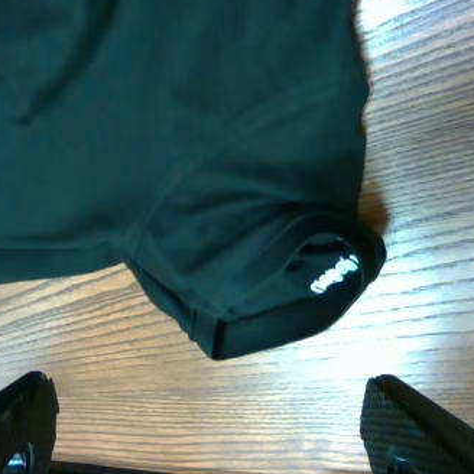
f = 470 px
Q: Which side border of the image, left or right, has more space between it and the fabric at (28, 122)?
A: Right.
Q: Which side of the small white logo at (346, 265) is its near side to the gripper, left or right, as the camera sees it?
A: Left.
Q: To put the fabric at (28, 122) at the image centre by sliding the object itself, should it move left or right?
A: Right.
